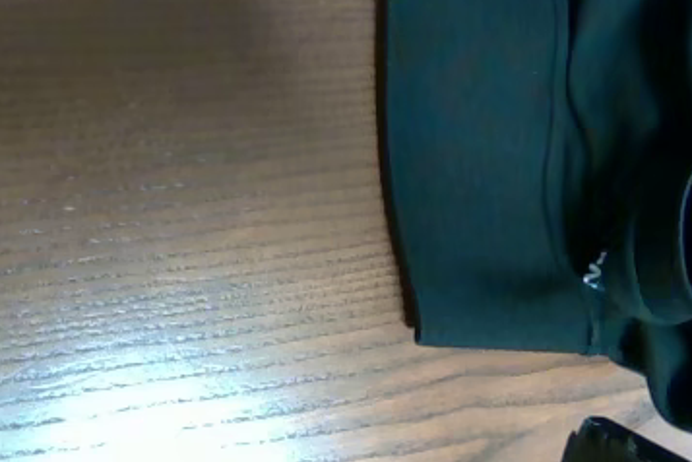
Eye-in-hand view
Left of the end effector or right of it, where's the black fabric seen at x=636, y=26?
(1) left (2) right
2
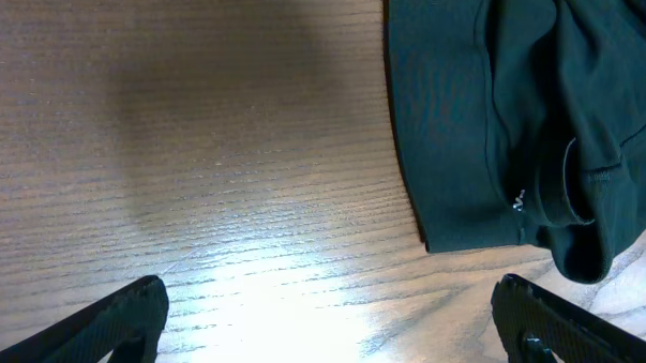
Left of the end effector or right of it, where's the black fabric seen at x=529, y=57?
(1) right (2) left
1
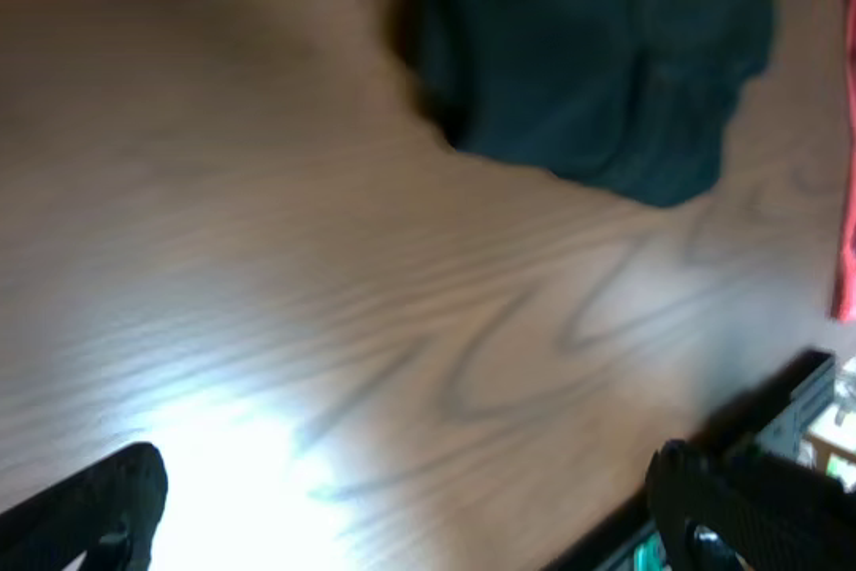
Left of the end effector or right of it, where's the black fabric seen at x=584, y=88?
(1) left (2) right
2
